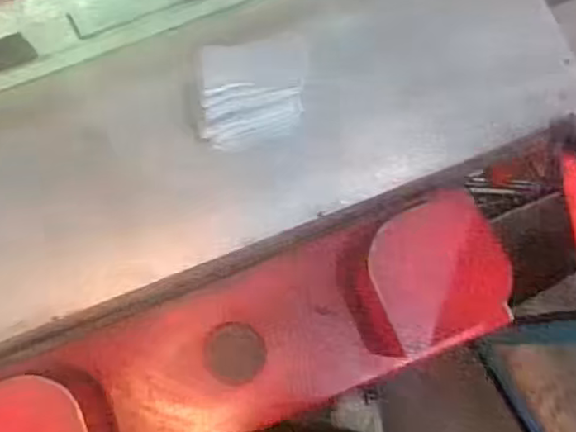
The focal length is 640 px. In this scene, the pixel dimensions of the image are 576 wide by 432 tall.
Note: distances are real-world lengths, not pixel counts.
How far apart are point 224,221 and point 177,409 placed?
0.666 feet

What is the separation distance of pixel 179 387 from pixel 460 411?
3.014 feet

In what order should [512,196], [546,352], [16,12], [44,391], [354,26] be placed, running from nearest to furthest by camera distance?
[16,12] < [44,391] < [354,26] < [512,196] < [546,352]

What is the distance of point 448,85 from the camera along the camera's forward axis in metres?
0.62

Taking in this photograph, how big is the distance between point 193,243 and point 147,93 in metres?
0.14

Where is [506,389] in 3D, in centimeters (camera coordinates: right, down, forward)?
(44.6, 35.5, 136.5)

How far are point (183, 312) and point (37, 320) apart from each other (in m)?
0.16

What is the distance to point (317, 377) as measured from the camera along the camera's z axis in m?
0.66

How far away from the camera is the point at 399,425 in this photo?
56.08 inches

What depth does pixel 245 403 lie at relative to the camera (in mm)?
651

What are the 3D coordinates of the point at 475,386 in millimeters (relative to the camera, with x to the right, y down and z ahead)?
(390, 358, 1388)

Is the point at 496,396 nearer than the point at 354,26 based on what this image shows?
No

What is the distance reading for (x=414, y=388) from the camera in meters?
1.42

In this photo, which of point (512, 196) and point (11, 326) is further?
point (512, 196)

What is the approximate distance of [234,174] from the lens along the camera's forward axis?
58.7 cm

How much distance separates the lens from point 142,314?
65.4cm

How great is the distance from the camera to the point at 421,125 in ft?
2.02

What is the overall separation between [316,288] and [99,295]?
0.756 ft

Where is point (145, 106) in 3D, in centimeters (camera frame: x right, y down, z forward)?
(-13.3, -10.2, 58.0)

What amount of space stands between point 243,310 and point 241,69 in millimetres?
250

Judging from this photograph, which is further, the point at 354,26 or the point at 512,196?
the point at 512,196

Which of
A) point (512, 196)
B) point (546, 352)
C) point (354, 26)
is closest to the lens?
point (354, 26)

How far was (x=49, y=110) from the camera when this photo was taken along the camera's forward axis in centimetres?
57.1
